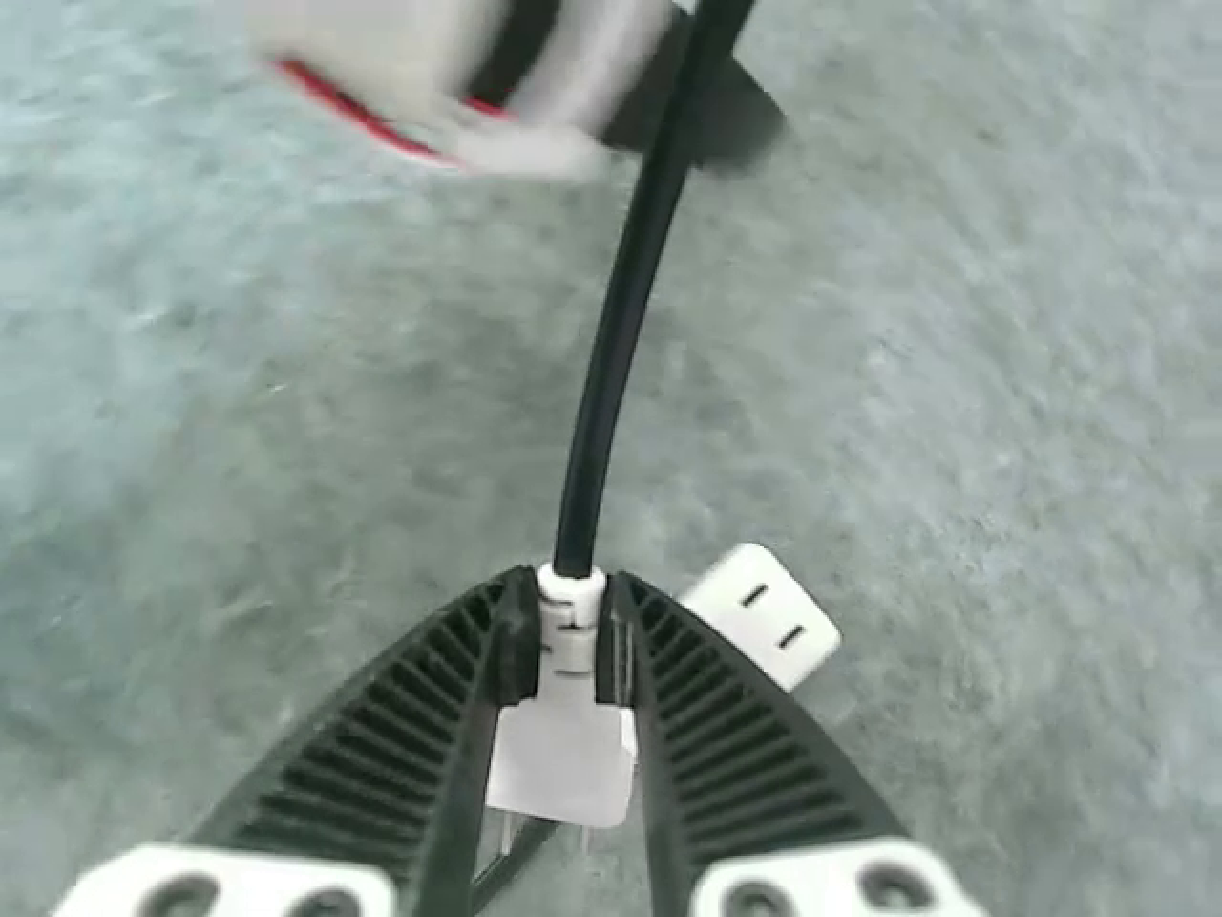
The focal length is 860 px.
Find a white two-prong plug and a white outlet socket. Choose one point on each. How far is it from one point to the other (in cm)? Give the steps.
White two-prong plug: at (558, 734), depth ≈ 14.1 cm
White outlet socket: at (762, 612), depth ≈ 19.1 cm
Offset across the image ≈ 4.3 cm
Depth offset = 19.1 − 14.1 = 5.0 cm
Total distance = √(offset across the image² + depth offset²) = √(4.3² + 5.0²) = 6.6 cm
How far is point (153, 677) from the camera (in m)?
0.194
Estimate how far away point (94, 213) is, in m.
0.214
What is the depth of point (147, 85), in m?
0.224
